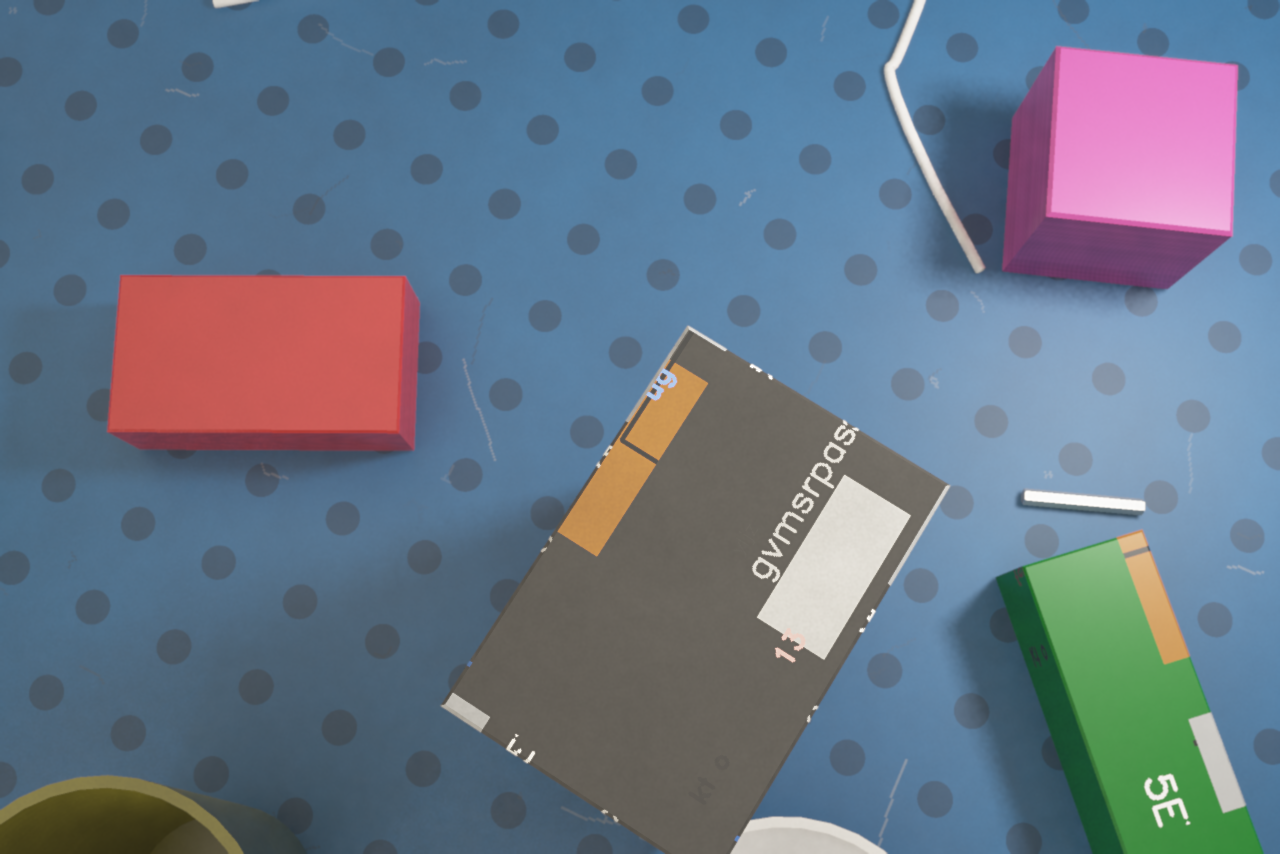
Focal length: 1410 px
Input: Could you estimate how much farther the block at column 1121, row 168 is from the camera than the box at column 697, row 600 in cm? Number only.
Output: 13.9
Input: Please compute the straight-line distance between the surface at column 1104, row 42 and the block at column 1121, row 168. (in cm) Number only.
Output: 9.2
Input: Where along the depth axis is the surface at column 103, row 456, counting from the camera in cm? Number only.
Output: 47.4
